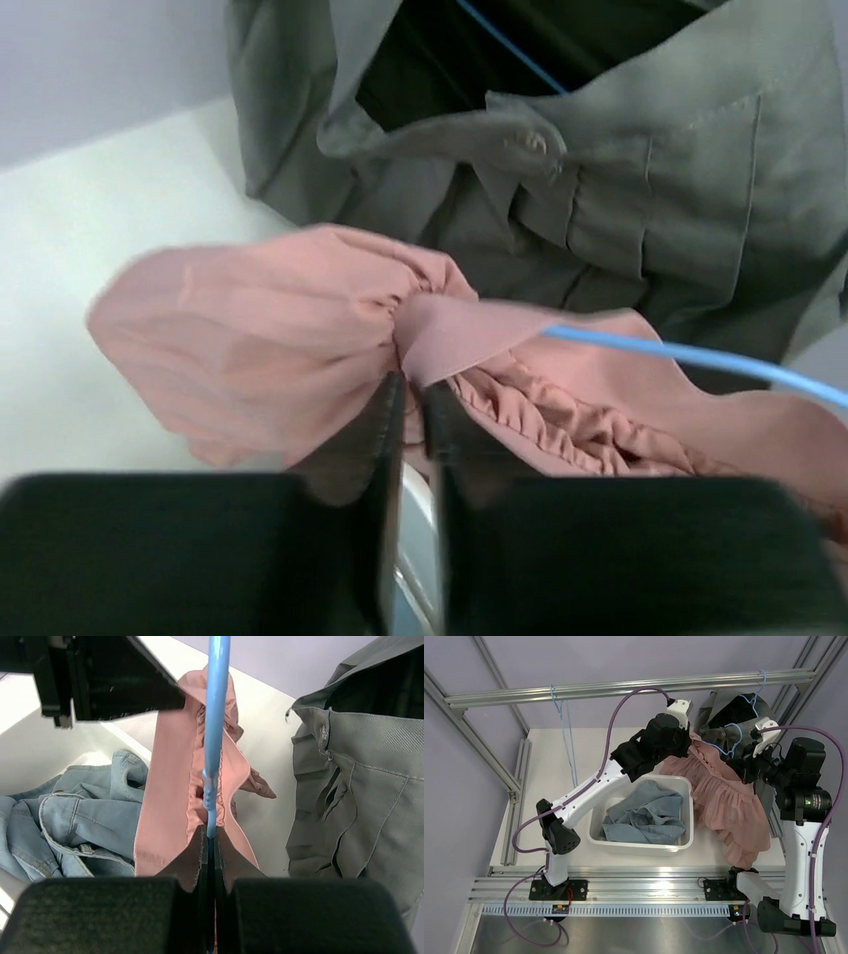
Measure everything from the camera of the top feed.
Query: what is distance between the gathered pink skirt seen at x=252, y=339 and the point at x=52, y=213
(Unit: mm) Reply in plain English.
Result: From the gathered pink skirt seen at x=252, y=339 to the point at x=52, y=213 it is 456 mm.
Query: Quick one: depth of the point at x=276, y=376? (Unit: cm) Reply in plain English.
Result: The range from the camera to the point at x=276, y=376 is 16.7 cm.
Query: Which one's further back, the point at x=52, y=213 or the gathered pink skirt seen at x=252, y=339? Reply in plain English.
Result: Between the point at x=52, y=213 and the gathered pink skirt seen at x=252, y=339, the object deeper in the scene is the point at x=52, y=213.
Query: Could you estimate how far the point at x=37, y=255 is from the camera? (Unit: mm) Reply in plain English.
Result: The range from the camera to the point at x=37, y=255 is 469 mm.
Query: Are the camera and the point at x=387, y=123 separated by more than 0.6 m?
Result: No.
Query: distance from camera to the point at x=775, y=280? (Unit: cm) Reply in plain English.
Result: The distance from the camera to the point at x=775, y=280 is 27.2 cm.
